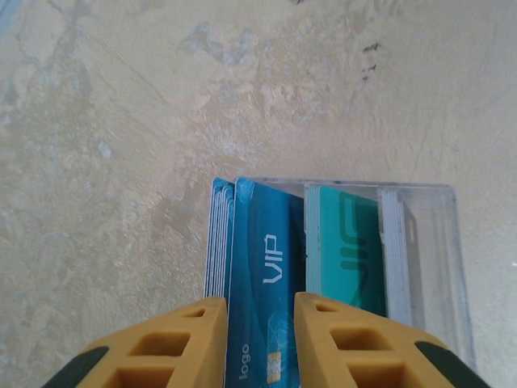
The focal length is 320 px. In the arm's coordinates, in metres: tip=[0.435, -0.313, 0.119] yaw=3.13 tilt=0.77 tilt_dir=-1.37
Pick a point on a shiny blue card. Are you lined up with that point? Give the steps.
Shiny blue card: at (266, 259)
Spot straight below the gripper: (276, 301)
Error right in the picture ≈ -0.004 m
Error up in the picture ≈ 0.017 m
Picture right, in the arm's axes = (cos(yaw), sin(yaw)) = (cos(3.13), sin(3.13)) = (-1.000, 0.012)
Picture up, in the arm's axes = (-sin(yaw), cos(yaw)) = (-0.012, -1.000)
Move = error right * picture right + error up * picture up = -0.004 * (-1.000, 0.012) + 0.017 * (-0.012, -1.000) = (0.004, -0.017) m
Goal = tip + move = (0.435, -0.313) + (0.004, -0.017) = (0.439, -0.330) m
Length of the move = sqrt(0.004^2 + (-0.017)^2) = 0.017 m
Lined up (within 0.02 m)? 0.017 < 0.02, so yes
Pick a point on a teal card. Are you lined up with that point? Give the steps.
Teal card: at (343, 251)
Spot straight below the gripper: (276, 301)
Error right in the picture ≈ 0.029 m
Error up in the picture ≈ 0.020 m
Picture right, in the arm's axes = (cos(yaw), sin(yaw)) = (cos(3.13), sin(3.13)) = (-1.000, 0.012)
Picture up, in the arm's axes = (-sin(yaw), cos(yaw)) = (-0.012, -1.000)
Move = error right * picture right + error up * picture up = 0.029 * (-1.000, 0.012) + 0.020 * (-0.012, -1.000) = (-0.029, -0.020) m
Goal = tip + move = (0.435, -0.313) + (-0.029, -0.020) = (0.406, -0.333) m
Length of the move = sqrt((-0.029)^2 + (-0.020)^2) = 0.035 m
Lined up (within 0.02 m)? 0.035 >= 0.02, so no
